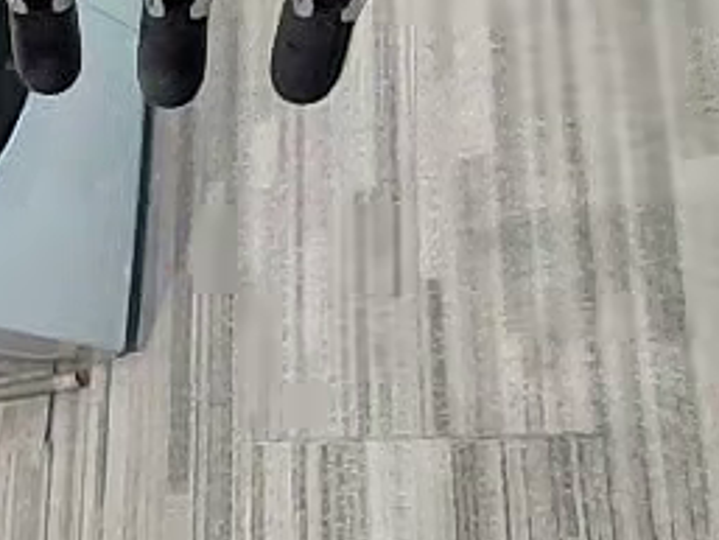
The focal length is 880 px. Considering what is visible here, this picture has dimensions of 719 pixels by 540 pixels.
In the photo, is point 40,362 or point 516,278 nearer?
point 516,278

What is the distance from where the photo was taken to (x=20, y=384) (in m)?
0.985

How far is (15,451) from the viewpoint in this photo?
0.986 m

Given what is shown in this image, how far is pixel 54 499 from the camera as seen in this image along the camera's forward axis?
36.69 inches

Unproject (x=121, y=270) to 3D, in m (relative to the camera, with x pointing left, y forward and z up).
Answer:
(0.239, 0.883, 0.000)

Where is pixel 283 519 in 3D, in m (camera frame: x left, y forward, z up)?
(0.064, 0.763, -0.213)

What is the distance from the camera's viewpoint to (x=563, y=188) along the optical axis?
0.686 m

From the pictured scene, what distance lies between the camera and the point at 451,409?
700 mm

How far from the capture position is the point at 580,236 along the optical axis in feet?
2.209

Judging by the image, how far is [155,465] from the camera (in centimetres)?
85.6

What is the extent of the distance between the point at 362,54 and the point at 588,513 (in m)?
0.411

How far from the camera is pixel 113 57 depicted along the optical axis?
89.7 centimetres

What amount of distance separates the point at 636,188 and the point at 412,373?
0.199 meters

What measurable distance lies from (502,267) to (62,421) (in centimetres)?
51.7

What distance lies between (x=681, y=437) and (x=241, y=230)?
403 millimetres

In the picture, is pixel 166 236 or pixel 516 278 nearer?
pixel 516 278

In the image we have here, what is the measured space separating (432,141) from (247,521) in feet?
1.179

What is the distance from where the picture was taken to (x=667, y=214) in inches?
25.48

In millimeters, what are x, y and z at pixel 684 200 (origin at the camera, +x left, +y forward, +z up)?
(-194, 643, 43)

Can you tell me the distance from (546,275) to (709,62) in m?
0.163
